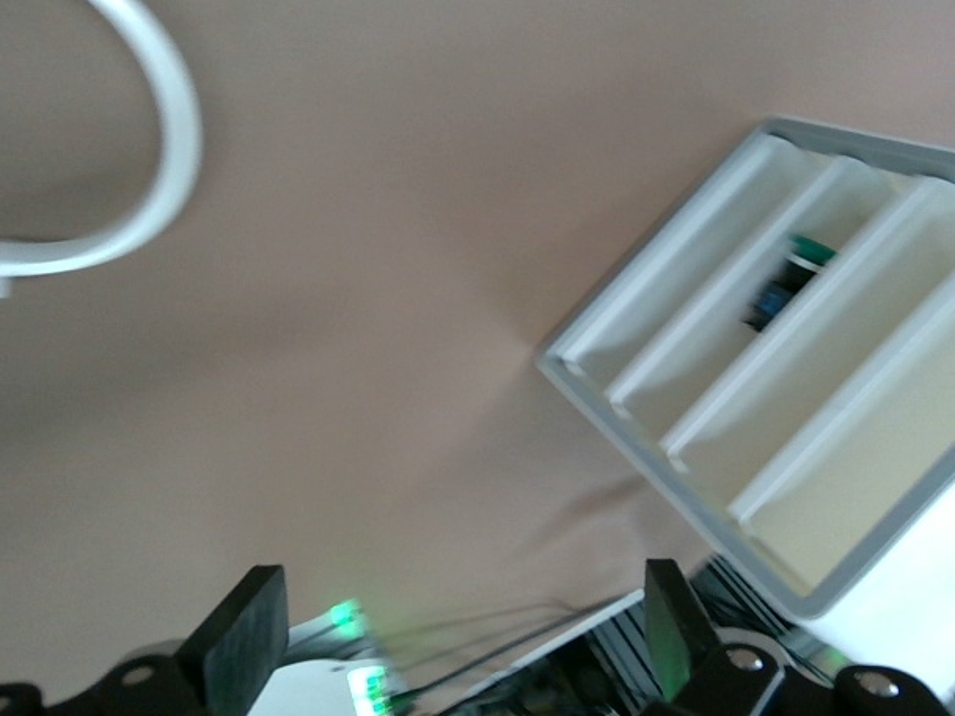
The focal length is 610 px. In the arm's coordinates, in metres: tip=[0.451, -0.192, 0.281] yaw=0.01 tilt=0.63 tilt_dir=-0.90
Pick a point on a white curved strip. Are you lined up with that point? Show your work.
White curved strip: pixel (22, 259)
Spot straight below the gripper: (301, 224)
Gap right in the picture ≈ -0.145 m
Gap up in the picture ≈ 0.010 m (as if seen from straight overhead; perspective puts the point's pixel below the landing spot)
Picture right, in the arm's axes = (cos(yaw), sin(yaw)) = (cos(0.01), sin(0.01)) = (1.000, 0.010)
Picture up, in the arm's axes = (-sin(yaw), cos(yaw)) = (-0.010, 1.000)
Move = gap right · picture right + gap up · picture up = -0.145 · (1.000, 0.010) + 0.010 · (-0.010, 1.000) = (-0.145, 0.009) m
Goal = tip + move = (0.451, -0.192) + (-0.145, 0.009) = (0.306, -0.183) m
Length of the move = √((-0.145)² + 0.009²) = 0.145 m
Lined up (within 0.02 m)? 0.145 ≥ 0.02, so no
